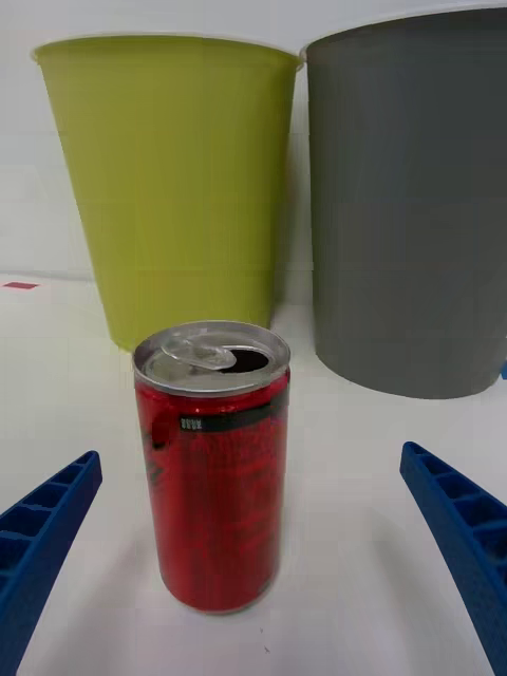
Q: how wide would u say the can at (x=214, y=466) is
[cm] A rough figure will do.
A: Around 5 centimeters.
